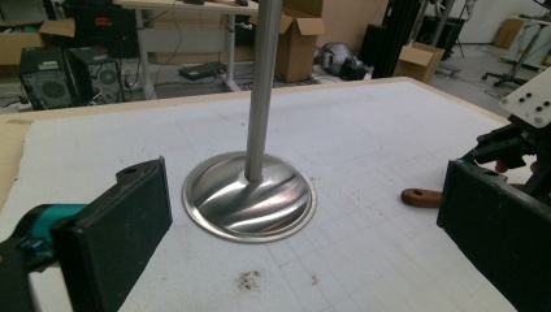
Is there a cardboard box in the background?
Yes, there is.
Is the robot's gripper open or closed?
The gripper is open, with its two jaws spread apart.
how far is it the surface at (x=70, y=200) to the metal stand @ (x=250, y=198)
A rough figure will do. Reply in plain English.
Estimated: 18 centimetres.
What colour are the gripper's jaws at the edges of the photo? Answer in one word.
Black
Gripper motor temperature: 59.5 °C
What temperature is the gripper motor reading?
59.5 °C
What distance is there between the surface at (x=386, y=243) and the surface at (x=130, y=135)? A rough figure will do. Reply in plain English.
Straight line: 35 centimetres.
